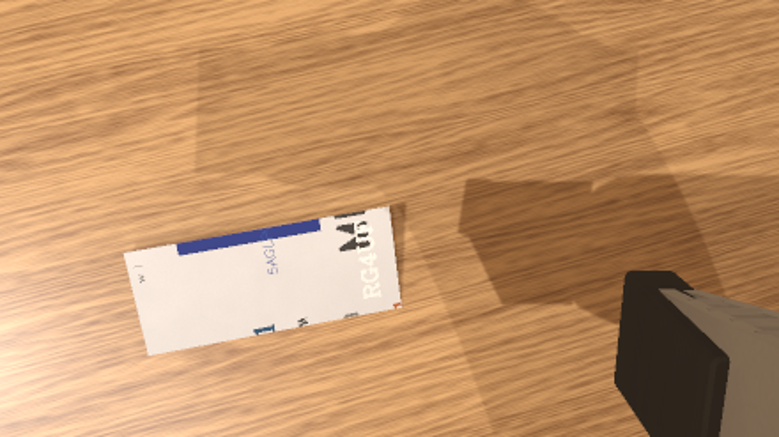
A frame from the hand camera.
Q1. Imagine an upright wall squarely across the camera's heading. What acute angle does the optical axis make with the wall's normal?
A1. 81 degrees.

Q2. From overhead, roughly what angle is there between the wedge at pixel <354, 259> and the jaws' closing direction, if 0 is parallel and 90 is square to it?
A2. 11 degrees.

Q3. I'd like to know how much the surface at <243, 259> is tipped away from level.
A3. 22 degrees.

